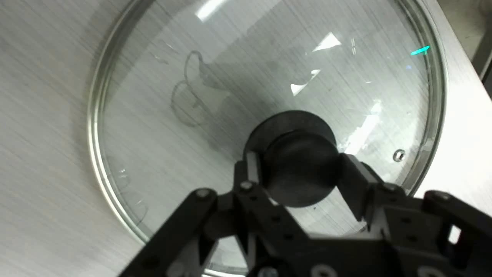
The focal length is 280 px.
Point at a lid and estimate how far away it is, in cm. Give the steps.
Pixel: (214, 64)
Opposite edges: (89, 120), (441, 120)
Apparent span = 441 - 89 = 352 px
Actual span ≈ 26.2 cm
Depth = focal length * actual span / apparent span = 280 * 26.2 / 352 = 20.8 cm
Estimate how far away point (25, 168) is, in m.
0.194
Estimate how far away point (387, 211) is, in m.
0.102
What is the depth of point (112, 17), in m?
0.172
